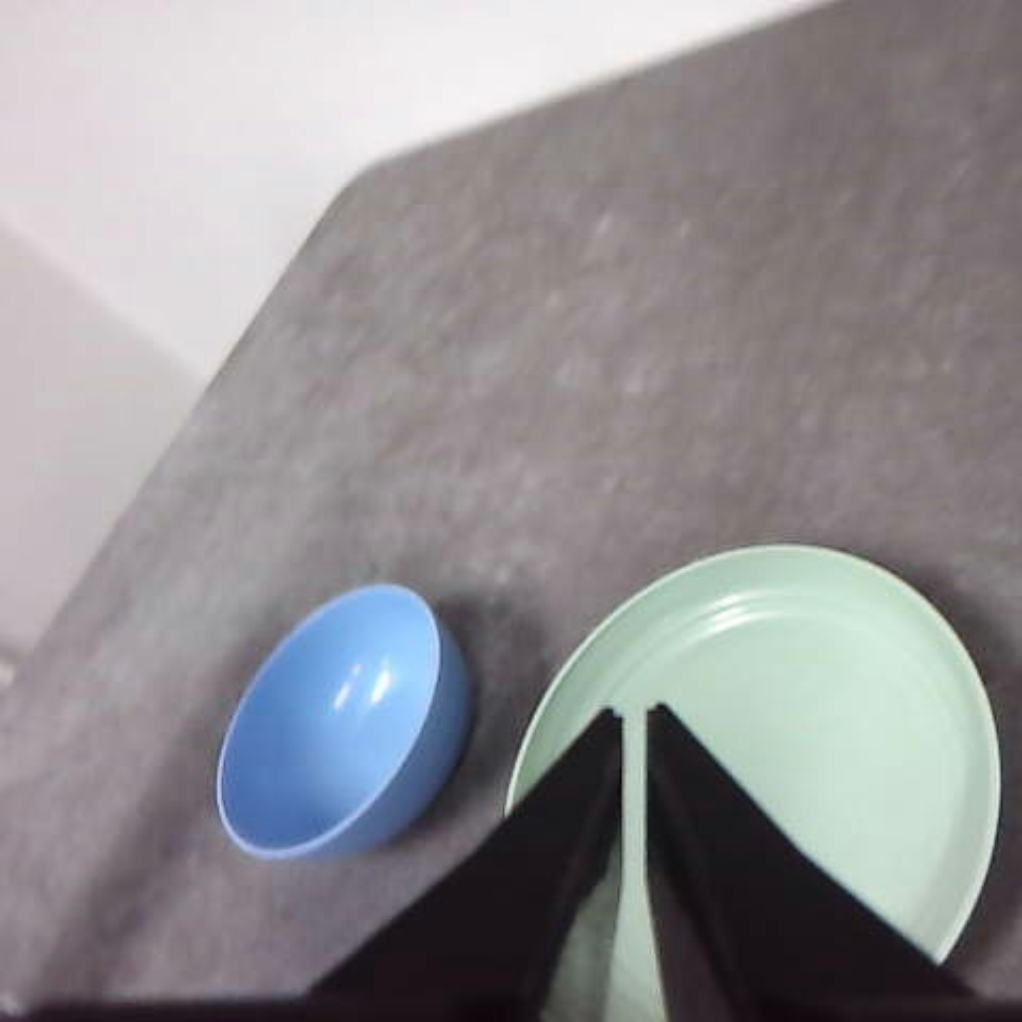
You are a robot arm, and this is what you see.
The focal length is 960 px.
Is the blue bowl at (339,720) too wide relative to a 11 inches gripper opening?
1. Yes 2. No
2
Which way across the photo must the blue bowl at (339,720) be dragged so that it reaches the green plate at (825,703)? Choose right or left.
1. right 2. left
1
